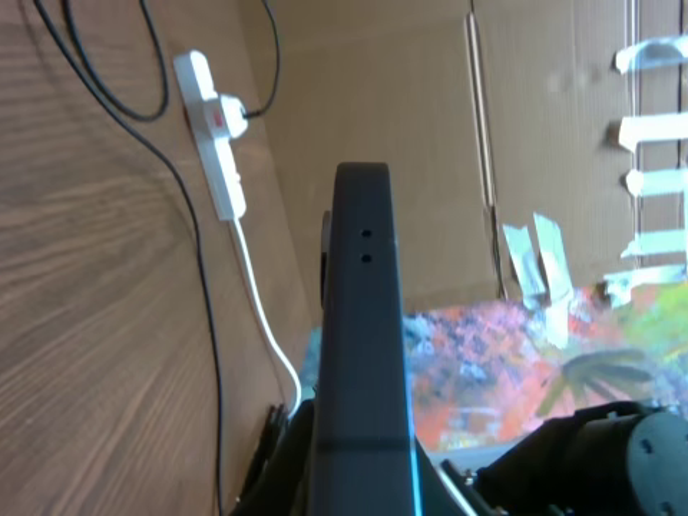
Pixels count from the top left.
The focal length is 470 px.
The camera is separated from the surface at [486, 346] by 111 cm.
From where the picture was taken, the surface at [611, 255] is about 102 cm away.
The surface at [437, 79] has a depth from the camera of 93 cm.
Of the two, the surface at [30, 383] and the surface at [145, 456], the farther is the surface at [145, 456].
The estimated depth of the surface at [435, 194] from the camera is 100 cm.
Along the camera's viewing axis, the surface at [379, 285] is 9 cm out.
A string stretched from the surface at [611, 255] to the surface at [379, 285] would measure 111 cm.
